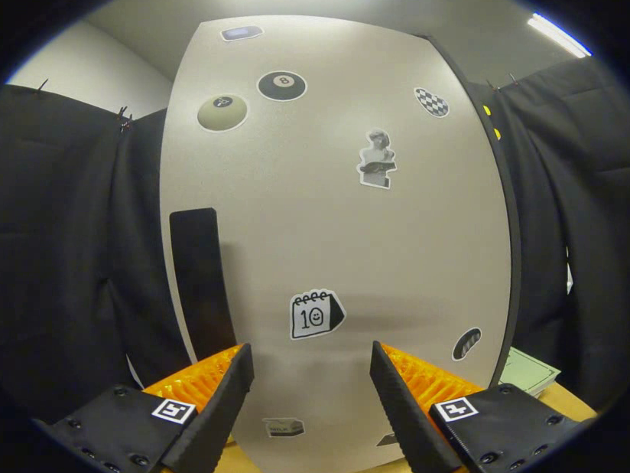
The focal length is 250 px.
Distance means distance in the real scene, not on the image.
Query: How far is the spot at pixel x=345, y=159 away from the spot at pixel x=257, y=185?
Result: 2.7 in
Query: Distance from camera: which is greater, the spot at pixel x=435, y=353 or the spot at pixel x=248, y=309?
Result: the spot at pixel x=435, y=353
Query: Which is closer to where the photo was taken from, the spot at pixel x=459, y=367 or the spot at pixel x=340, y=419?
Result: the spot at pixel x=340, y=419
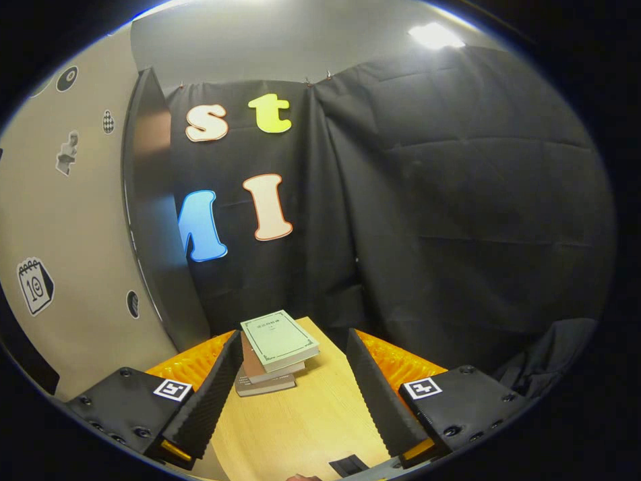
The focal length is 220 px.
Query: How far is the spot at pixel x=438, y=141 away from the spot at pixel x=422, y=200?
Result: 8.9 in
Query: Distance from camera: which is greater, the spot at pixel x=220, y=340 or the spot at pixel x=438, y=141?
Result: the spot at pixel x=438, y=141
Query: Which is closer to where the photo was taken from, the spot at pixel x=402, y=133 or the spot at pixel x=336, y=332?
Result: the spot at pixel x=402, y=133
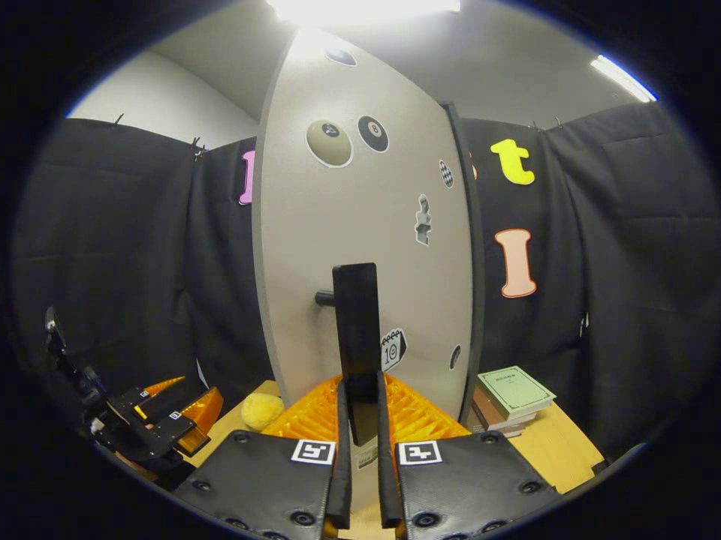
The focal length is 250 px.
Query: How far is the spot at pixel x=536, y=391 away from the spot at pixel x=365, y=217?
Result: 28.1 in
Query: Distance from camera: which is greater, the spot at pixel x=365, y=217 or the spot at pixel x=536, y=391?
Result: the spot at pixel x=536, y=391
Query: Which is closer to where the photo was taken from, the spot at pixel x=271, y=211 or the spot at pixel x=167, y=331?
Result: the spot at pixel x=271, y=211
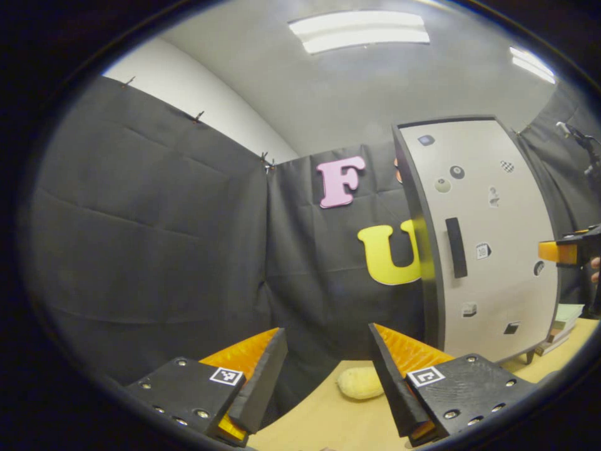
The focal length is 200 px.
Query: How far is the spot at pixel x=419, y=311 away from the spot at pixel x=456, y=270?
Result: 19.2 in
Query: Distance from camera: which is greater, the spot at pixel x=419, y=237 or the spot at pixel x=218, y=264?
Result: the spot at pixel x=218, y=264
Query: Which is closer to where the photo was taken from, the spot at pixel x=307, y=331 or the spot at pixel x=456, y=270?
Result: the spot at pixel x=456, y=270
